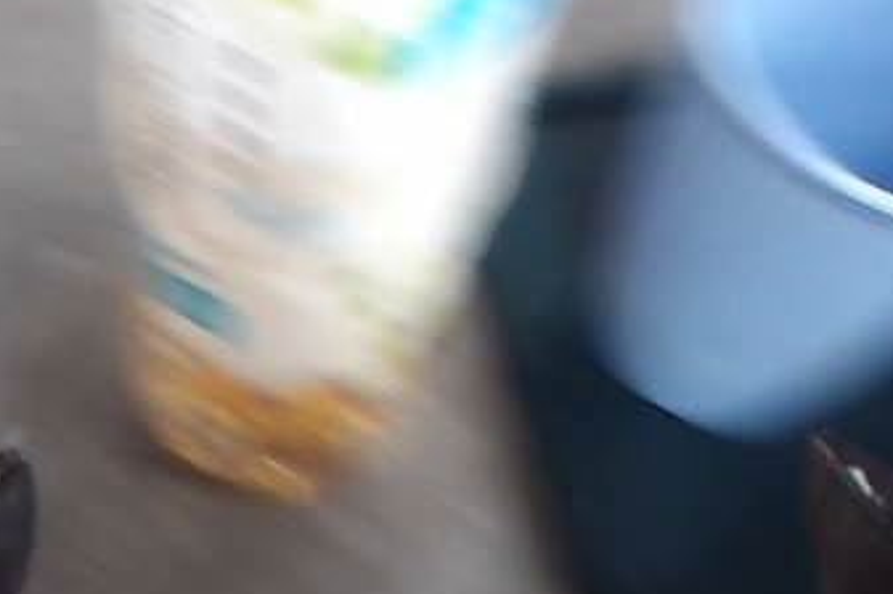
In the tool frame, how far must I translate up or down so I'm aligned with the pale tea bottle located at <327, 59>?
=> up 3.4 cm
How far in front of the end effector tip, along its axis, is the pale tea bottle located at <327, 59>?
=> 3.9 cm
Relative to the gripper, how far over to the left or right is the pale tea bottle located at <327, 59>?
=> left 1.3 cm
